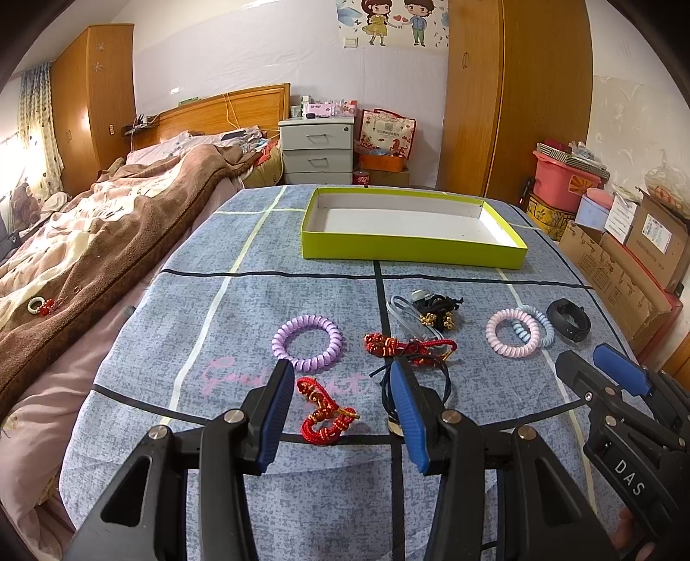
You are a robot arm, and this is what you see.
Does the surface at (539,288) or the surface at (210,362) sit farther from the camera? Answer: the surface at (539,288)
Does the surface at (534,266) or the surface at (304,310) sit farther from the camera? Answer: the surface at (534,266)
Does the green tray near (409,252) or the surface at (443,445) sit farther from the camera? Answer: the green tray near (409,252)
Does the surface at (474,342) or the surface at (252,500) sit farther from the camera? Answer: the surface at (474,342)
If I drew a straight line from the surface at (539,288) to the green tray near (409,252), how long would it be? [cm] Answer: 17.0 centimeters
